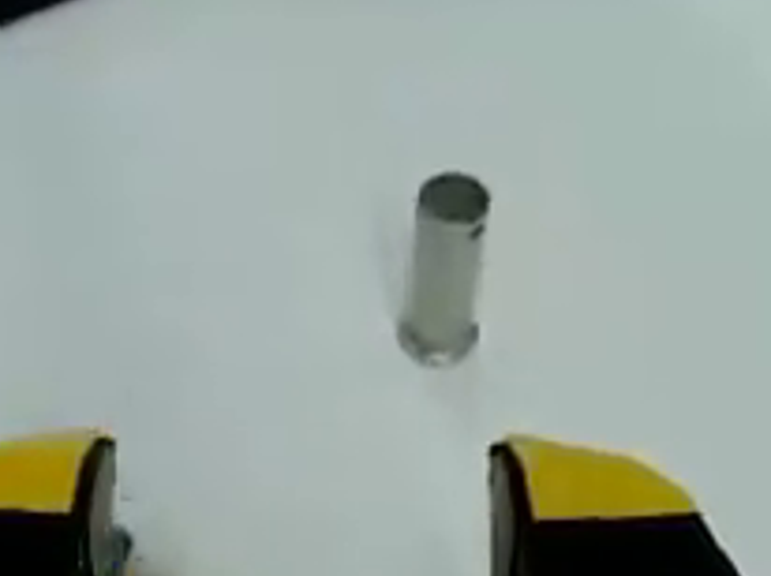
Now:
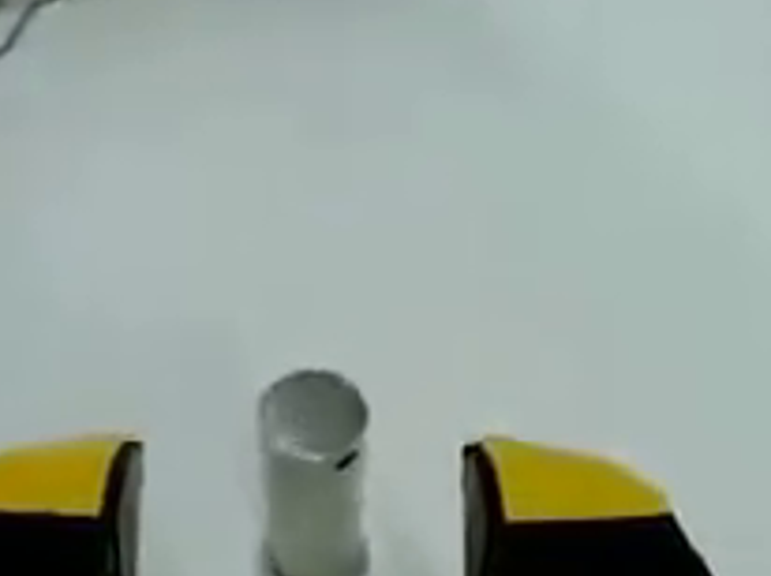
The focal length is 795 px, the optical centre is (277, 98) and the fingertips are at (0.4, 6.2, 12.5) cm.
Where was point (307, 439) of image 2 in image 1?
[447, 213]
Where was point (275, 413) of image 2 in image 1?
[421, 205]
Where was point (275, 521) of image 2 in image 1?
[414, 293]
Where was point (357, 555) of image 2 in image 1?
[471, 328]
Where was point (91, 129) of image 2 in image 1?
[227, 12]
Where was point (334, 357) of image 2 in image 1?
[460, 166]
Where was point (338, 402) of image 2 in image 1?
[467, 191]
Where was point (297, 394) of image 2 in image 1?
[437, 190]
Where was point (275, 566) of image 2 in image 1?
[411, 331]
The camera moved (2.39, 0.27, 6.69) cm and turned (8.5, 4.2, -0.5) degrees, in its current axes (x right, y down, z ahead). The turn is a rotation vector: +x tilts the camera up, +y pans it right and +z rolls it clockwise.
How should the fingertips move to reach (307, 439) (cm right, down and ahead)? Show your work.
In image 1: (447, 213)
Lens distortion: too large to triangulate
Depth by eye ≈ 12.6 cm
Right of the camera ≈ 0.5 cm
Down from the camera ≈ 5.8 cm
From the fingertips = (right, down, depth) − fingertips = (0.5, 5.8, 12.6) − (0.4, 6.2, 12.5) = (0.1, -0.4, 0.1) cm
Would the fingertips close on that exact spot? yes
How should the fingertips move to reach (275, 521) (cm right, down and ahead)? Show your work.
In image 1: (414, 293)
Lens distortion: too large to triangulate
Depth by eye ≈ 14.1 cm
Right of the camera ≈ 0.0 cm
Down from the camera ≈ 8.4 cm
From the fingertips = (right, down, depth) − fingertips = (0.0, 8.4, 14.1) − (0.4, 6.2, 12.5) = (-0.4, 2.2, 1.6) cm
Would the fingertips close on that exact spot? no
